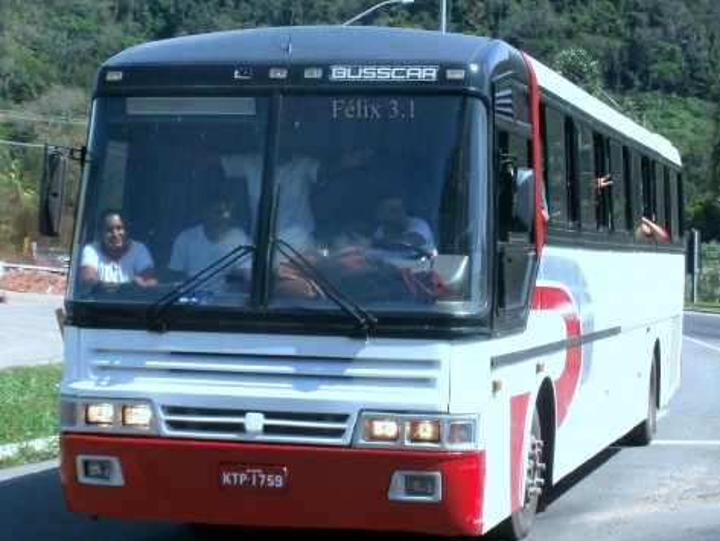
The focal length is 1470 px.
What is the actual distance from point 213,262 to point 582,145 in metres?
4.09

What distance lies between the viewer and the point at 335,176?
26.9 ft

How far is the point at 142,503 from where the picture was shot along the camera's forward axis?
8241mm

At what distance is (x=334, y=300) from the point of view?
795cm

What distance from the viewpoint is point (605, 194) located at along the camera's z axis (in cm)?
1223

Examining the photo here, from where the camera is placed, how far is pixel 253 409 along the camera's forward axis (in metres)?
7.99

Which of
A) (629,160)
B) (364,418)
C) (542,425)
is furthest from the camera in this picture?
(629,160)

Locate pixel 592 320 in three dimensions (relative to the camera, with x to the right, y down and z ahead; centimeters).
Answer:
(184, 40, 1159)

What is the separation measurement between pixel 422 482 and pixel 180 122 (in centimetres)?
251

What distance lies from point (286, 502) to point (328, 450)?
39cm

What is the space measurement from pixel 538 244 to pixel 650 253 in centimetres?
600

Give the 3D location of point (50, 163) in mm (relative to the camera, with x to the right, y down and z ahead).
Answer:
(-1796, -619, 8521)

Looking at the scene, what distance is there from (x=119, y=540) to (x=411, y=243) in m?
3.10

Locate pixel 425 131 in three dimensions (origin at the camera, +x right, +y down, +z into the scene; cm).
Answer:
(37, -78, 822)

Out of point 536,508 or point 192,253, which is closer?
point 192,253

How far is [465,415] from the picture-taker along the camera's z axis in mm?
7886

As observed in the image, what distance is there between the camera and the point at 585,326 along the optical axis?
11221mm

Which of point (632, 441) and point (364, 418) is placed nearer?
point (364, 418)

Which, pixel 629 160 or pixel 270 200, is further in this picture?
pixel 629 160

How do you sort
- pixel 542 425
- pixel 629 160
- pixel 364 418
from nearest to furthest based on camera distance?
pixel 364 418 → pixel 542 425 → pixel 629 160

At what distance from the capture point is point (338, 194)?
8.17 meters

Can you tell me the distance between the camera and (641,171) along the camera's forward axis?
14.6 metres

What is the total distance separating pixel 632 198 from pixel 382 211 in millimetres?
6198
